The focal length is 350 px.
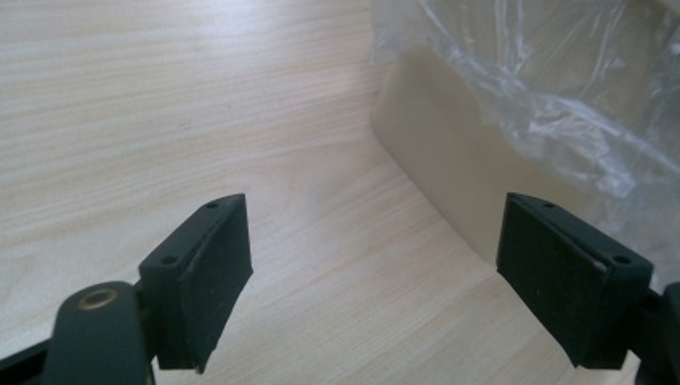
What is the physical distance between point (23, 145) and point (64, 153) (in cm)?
1.8

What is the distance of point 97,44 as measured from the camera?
20.4 cm

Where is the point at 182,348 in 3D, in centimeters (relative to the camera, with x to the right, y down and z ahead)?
(-3.0, 2.9, 6.5)

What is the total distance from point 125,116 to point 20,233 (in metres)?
0.074

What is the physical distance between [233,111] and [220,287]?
0.500 feet

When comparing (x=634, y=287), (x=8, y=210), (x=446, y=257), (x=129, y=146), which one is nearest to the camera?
(x=634, y=287)

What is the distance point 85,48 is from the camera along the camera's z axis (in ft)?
0.657

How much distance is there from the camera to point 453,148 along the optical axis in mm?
183

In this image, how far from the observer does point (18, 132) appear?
0.169 metres

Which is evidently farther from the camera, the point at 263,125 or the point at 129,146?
the point at 263,125

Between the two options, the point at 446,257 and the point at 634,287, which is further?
the point at 446,257

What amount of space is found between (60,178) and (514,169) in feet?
0.701

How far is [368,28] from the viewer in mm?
280

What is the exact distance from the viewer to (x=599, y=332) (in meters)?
0.065

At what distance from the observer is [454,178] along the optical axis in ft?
0.634

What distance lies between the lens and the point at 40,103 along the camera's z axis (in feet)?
0.584

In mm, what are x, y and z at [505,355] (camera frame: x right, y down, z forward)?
(89, 87, 185)
